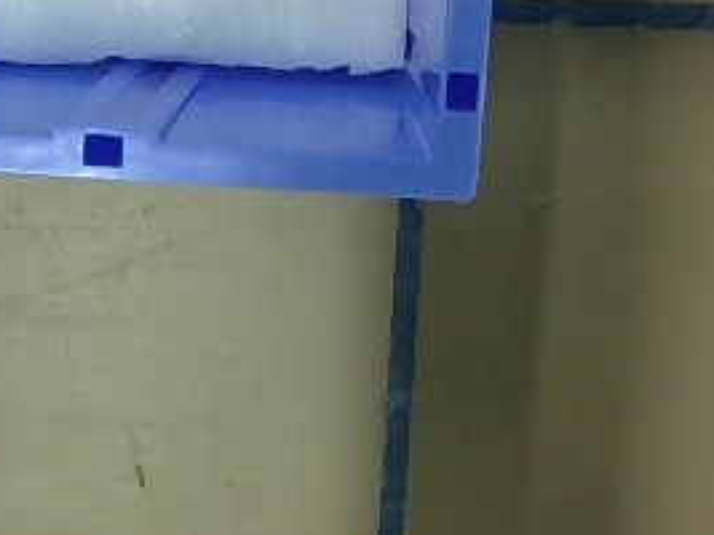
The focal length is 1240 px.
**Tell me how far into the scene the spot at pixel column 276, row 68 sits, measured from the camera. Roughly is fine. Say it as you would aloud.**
forty-three centimetres

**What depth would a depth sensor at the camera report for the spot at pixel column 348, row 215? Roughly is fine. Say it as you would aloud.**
forty-eight centimetres

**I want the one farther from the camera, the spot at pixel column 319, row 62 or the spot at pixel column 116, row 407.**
the spot at pixel column 116, row 407

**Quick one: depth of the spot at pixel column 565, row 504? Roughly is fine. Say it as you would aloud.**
fifty-two centimetres

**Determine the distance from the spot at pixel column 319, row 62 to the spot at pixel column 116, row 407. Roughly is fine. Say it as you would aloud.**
seventeen centimetres

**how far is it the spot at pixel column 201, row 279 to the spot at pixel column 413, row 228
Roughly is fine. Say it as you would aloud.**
eight centimetres

